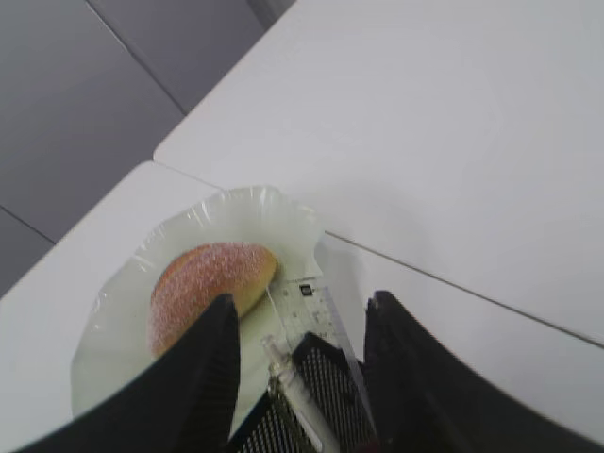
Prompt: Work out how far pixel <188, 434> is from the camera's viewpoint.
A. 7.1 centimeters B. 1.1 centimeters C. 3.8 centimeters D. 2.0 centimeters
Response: A

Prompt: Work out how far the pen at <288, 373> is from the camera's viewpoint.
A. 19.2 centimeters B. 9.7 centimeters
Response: A

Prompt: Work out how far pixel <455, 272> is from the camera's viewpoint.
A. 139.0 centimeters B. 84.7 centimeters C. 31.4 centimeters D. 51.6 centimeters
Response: C

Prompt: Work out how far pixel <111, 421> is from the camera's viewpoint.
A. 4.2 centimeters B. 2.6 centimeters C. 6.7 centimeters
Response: C

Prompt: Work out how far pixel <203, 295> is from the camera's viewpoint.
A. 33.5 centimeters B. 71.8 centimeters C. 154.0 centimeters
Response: A

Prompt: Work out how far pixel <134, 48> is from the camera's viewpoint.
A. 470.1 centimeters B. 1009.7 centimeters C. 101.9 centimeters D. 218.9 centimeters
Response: C

